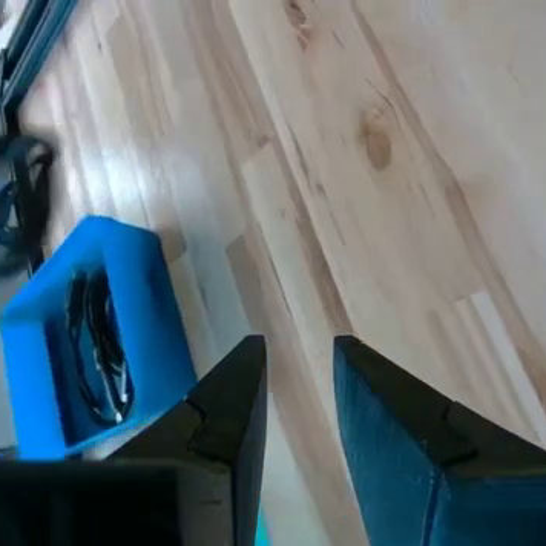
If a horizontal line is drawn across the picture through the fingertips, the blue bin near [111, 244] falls above it.
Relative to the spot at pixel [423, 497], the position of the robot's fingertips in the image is higher.
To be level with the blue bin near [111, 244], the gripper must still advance 31.8 centimetres.
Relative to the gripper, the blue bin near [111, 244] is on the left.
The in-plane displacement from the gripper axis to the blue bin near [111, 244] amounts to 13.3 centimetres left and 6.2 centimetres down.
